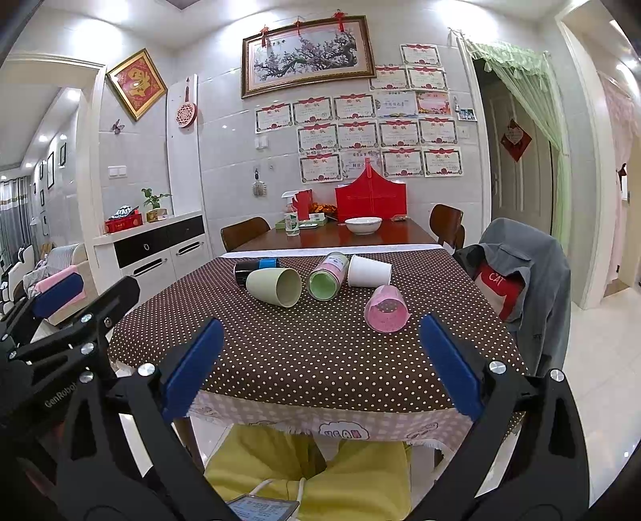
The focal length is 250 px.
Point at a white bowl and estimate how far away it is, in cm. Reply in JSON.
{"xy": [363, 225], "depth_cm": 104.4}
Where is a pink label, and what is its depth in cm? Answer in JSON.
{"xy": [337, 264], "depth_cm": 53.4}
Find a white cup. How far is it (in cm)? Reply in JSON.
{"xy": [369, 271], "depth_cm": 51.5}
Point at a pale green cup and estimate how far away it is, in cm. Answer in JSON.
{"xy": [275, 287], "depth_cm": 45.7}
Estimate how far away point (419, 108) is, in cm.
136.9
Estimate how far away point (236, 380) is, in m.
0.31
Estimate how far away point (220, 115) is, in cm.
161.0
